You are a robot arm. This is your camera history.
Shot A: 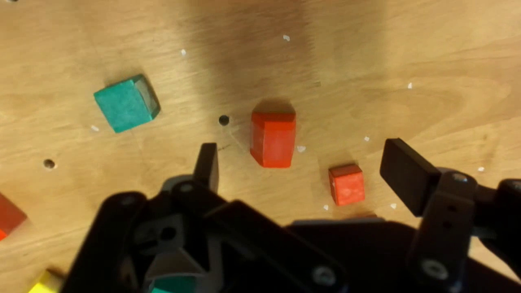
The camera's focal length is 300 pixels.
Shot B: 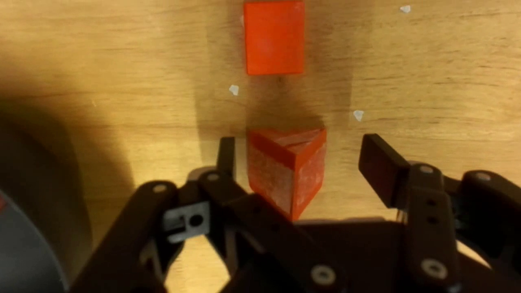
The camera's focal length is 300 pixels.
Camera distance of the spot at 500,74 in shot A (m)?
0.263 m or so.
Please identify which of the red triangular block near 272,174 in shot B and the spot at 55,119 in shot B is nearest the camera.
The red triangular block near 272,174 in shot B is closest.
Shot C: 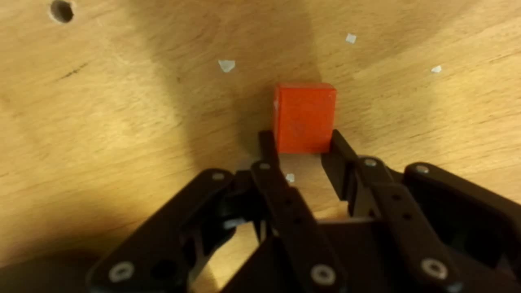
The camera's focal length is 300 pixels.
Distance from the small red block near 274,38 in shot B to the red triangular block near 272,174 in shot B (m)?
Best guess: 0.069 m.
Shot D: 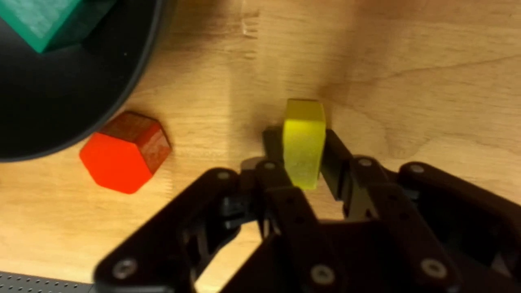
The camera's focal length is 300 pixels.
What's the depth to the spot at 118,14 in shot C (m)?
0.146 m or so.
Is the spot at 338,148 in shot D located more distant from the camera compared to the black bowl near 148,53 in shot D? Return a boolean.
true
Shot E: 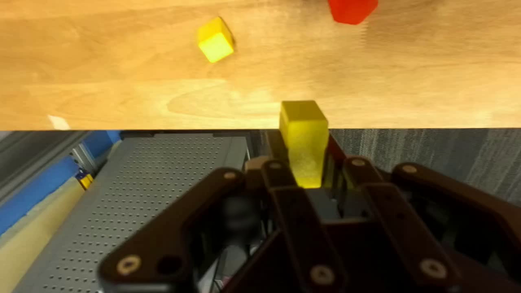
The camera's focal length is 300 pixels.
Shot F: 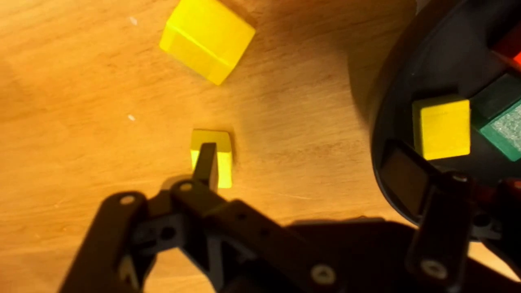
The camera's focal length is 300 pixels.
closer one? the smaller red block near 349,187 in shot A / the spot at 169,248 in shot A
Closer: the spot at 169,248 in shot A
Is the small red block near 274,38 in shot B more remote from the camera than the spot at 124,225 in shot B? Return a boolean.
true
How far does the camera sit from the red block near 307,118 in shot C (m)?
It's roughly 0.146 m from the lens.
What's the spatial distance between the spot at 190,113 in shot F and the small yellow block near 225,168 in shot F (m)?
About 0.050 m apart.
